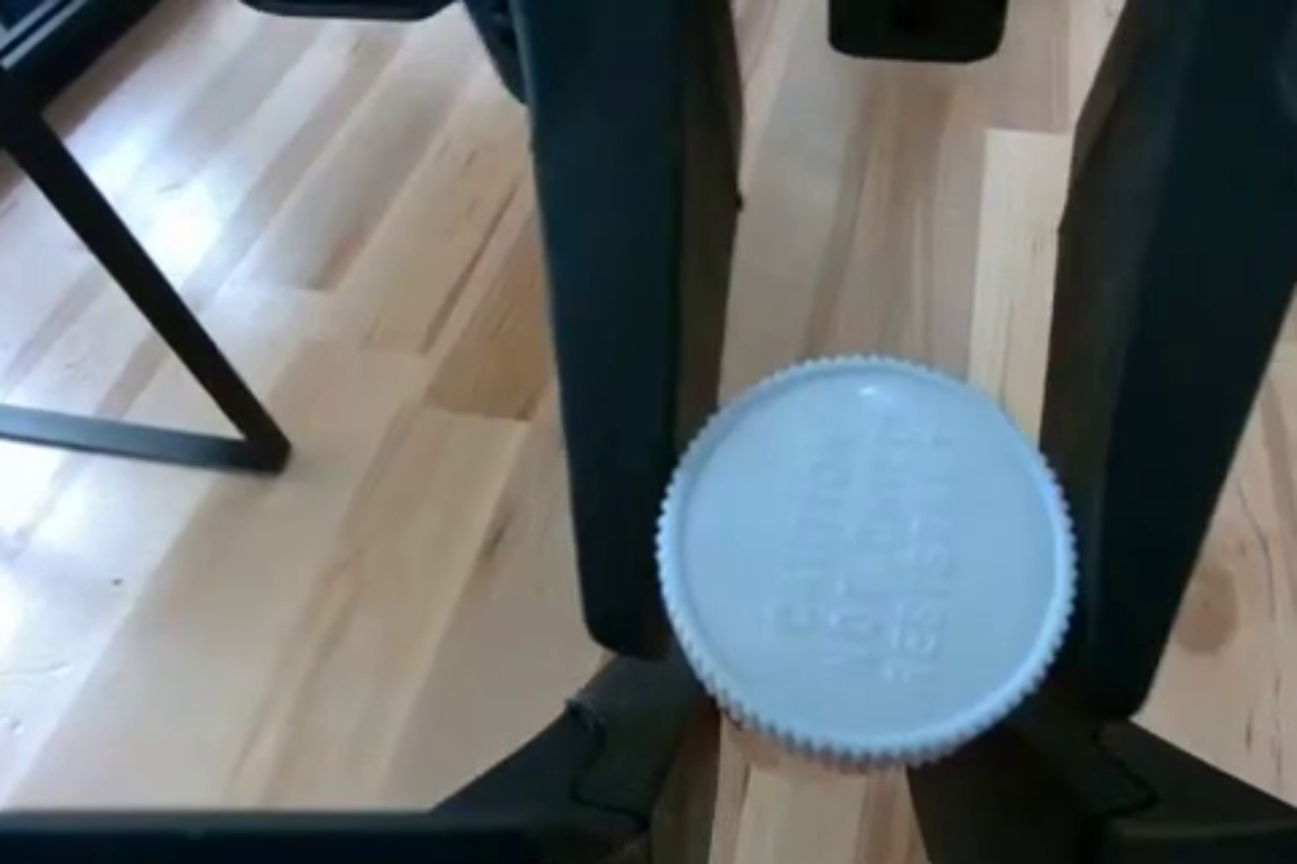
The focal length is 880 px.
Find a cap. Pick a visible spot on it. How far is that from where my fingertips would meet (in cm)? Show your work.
Where the fingertips would meet: pixel (823, 643), depth ≈ 11.0 cm
Cap: pixel (865, 534), depth ≈ 6.6 cm
Ahead = object depth - fingertip depth = 6.6 - 11.0 = -4.4 cm
Right of the fingertips ≈ -0.1 cm
Down from the fingertips ≈ -1.6 cm
Distance = √(ahead² + right² + down²) = √((-4.4)² + (-0.1)² + (-1.6)²) = 4.7 cm
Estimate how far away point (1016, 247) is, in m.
0.31
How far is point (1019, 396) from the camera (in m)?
0.27
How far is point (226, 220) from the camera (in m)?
0.34
